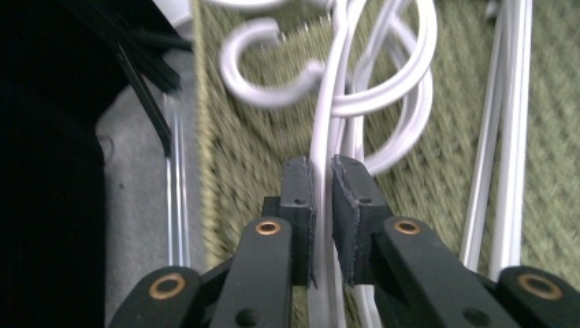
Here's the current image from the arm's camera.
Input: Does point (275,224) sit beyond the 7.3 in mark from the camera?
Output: No
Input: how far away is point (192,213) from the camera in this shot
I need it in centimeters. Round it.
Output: Looks like 97 cm.
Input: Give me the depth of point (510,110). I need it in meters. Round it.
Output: I'd say 0.16 m.
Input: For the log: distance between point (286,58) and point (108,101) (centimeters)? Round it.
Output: That's roughly 109 cm.
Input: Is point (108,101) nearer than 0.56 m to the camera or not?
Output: No
